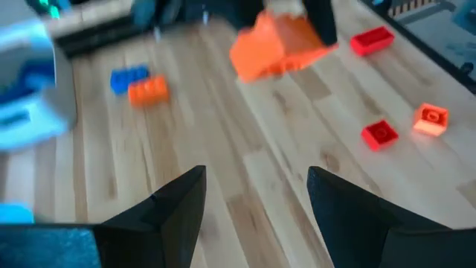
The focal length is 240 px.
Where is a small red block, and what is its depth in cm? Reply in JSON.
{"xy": [379, 134], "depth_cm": 31.7}
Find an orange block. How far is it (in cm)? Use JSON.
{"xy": [430, 123], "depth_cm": 31.3}
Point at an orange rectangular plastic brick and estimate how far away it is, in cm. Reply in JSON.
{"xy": [147, 93], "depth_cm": 39.1}
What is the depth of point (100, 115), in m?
0.40
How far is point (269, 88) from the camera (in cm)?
39.6
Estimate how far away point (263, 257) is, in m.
0.27
